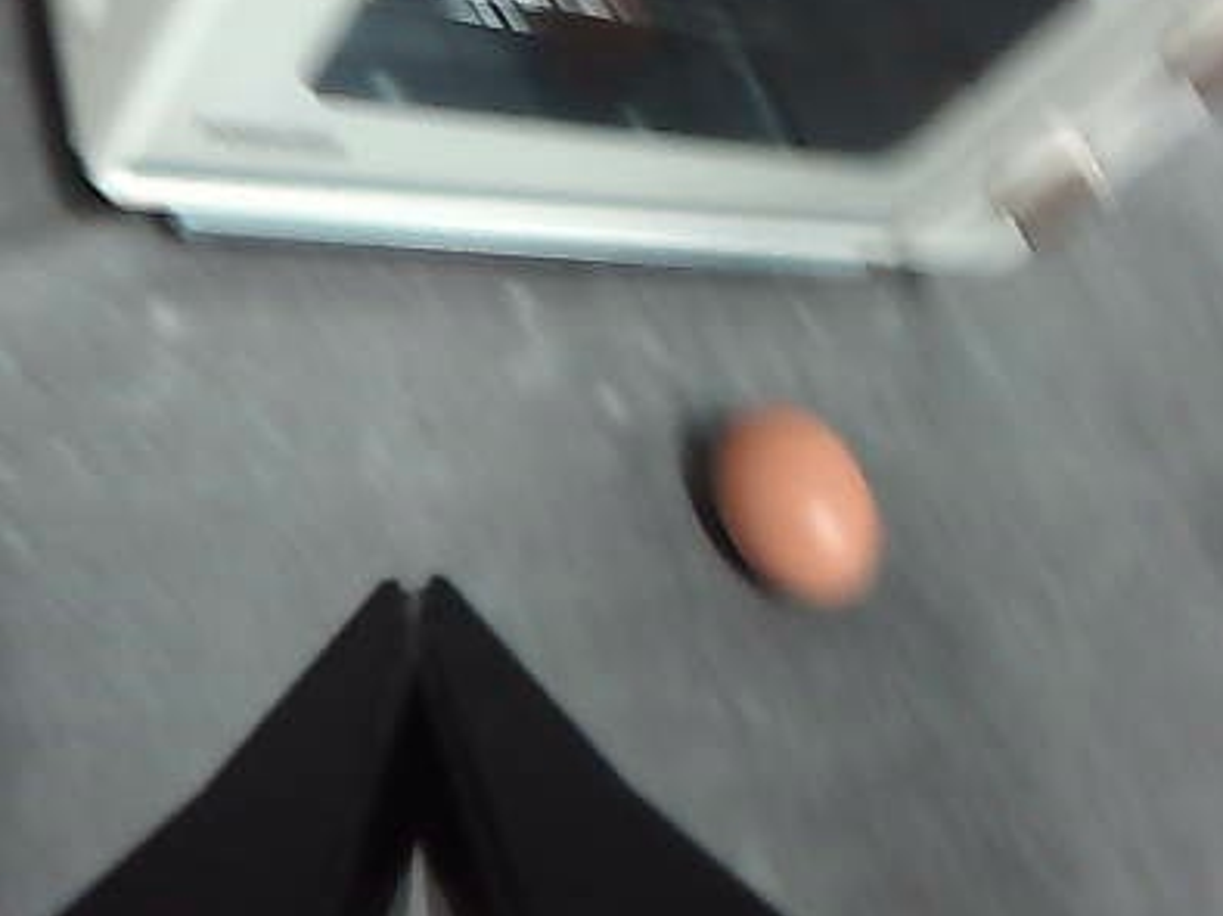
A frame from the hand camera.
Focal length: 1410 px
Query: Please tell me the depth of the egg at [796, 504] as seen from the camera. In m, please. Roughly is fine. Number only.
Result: 0.42
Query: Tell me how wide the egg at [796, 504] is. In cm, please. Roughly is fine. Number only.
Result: 4
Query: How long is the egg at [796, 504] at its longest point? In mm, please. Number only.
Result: 63
